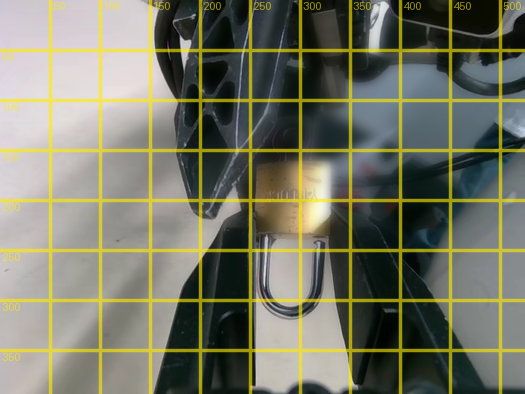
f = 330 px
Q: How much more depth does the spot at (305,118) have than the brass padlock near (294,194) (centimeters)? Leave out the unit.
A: 2.3
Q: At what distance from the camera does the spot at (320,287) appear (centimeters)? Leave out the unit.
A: 8.4
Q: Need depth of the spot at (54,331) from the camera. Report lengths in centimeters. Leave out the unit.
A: 15.4
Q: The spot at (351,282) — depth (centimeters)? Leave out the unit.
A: 7.4
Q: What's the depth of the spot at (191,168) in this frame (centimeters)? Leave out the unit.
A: 8.5
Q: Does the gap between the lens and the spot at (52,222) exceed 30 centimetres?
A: no
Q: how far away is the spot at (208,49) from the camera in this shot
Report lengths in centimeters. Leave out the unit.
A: 8.2
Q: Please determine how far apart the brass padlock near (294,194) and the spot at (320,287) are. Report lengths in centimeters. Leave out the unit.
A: 2.8
